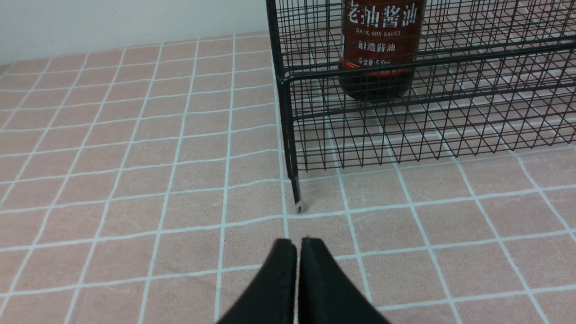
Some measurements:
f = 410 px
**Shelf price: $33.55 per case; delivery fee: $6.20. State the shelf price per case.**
The shelf price is $33.55 per case.

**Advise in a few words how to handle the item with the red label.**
Grip firmly and keep upright

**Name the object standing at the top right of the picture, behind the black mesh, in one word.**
Bottle

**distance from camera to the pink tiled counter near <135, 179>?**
Depth: 36.1 cm.

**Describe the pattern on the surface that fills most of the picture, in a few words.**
Grid of pale lines

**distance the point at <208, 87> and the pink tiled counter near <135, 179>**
Estimated: 16.3 cm.

